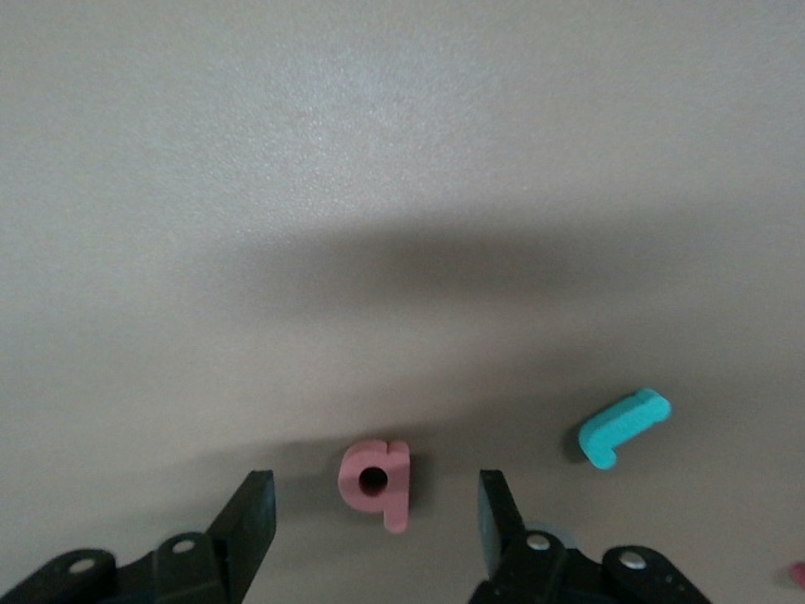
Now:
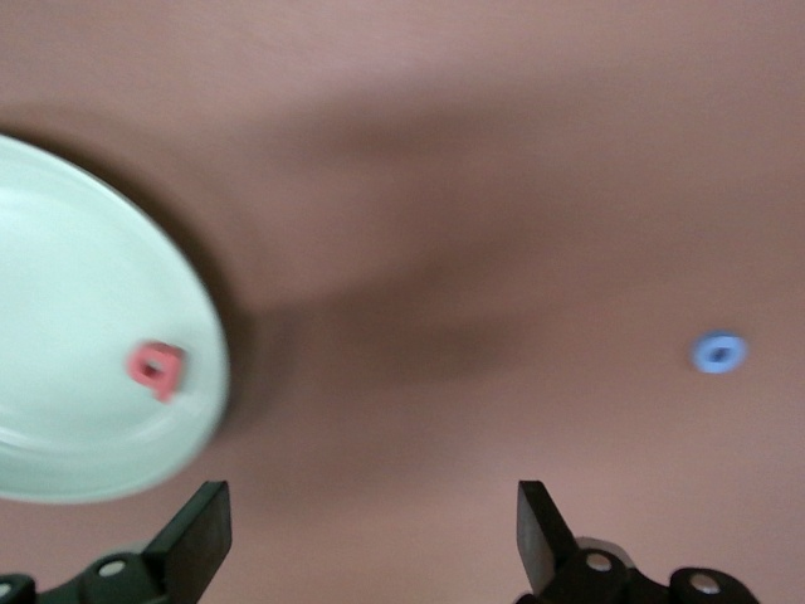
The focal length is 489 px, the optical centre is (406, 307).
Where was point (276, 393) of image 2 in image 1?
out of view
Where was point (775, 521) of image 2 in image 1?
out of view
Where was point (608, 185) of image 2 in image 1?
[169, 456]
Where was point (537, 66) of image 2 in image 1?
[47, 312]
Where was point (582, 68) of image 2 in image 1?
[106, 318]
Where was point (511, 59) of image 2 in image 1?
[12, 302]
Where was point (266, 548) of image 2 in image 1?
out of view
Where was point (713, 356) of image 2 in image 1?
out of view
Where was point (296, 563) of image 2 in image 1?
out of view
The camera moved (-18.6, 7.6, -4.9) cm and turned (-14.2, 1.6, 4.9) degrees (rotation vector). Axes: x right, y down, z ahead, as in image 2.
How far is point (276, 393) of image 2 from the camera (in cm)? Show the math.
Same point in image 1: out of view, so can't triangulate
Depth by eye ≈ 27.5 cm
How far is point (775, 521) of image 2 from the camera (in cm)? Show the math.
Same point in image 1: out of view, so can't triangulate
Depth by eye ≈ 34.5 cm
